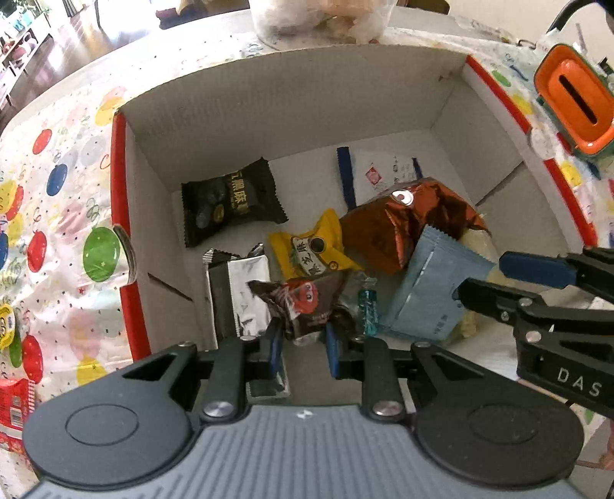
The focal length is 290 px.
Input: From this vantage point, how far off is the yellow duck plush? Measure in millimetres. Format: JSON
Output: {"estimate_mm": null}
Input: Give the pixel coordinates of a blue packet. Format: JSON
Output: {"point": [426, 296]}
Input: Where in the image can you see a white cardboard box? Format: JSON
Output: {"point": [288, 108]}
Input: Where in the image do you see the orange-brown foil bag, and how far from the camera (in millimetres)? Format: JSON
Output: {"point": [407, 223], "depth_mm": 166}
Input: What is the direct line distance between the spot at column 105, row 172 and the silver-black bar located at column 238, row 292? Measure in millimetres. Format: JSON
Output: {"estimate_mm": 202}
